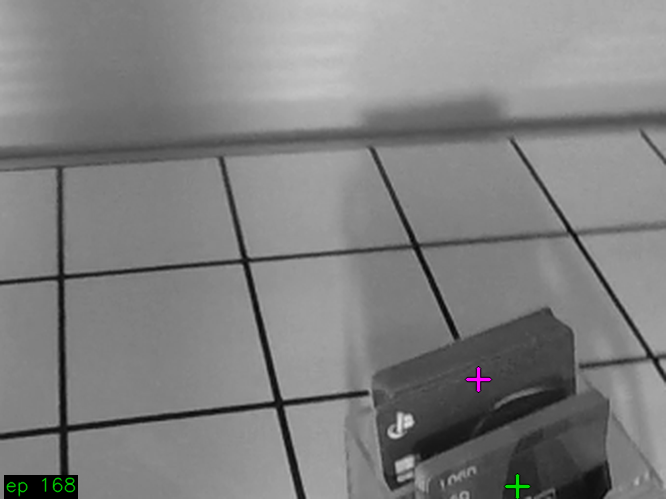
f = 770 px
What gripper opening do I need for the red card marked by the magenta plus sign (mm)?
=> 38 millimeters
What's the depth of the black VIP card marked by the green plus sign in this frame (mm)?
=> 282 millimeters
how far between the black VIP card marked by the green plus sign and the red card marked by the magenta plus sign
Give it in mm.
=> 42 millimeters
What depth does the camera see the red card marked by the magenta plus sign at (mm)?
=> 284 millimeters
